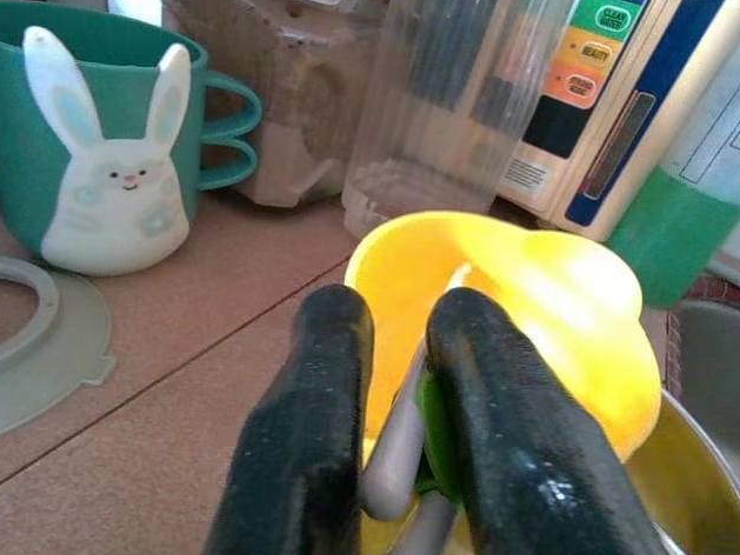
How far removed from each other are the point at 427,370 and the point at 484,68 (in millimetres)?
190

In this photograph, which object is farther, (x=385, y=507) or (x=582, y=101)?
(x=582, y=101)

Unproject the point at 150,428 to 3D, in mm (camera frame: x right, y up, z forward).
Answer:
(-74, -51, 158)

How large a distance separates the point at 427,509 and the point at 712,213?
0.957ft

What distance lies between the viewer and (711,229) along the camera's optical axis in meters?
0.282

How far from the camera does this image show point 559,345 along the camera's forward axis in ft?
0.598

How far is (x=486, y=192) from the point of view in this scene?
27.4cm

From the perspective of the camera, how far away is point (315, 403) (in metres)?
0.063

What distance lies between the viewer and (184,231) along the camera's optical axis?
0.212m

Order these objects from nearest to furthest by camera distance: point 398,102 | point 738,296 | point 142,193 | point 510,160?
point 142,193, point 398,102, point 510,160, point 738,296

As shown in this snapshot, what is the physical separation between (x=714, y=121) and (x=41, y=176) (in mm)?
327

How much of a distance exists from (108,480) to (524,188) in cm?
29.2

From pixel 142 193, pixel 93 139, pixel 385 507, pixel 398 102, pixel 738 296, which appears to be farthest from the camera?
pixel 738 296

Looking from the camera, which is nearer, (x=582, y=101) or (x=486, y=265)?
(x=486, y=265)

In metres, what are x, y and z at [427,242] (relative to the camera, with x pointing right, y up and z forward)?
(0.024, 0.014, 0.197)

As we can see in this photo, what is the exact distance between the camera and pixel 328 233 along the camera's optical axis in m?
0.281

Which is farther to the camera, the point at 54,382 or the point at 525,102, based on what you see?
the point at 525,102

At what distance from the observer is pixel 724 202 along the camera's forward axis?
0.271 metres

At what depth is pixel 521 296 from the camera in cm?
19.9

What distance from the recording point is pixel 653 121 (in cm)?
27.7

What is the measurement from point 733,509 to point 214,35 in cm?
29.5

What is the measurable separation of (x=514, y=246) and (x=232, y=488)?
17.0 centimetres

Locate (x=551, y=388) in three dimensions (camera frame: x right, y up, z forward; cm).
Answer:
(2.4, -1.5, 6.3)
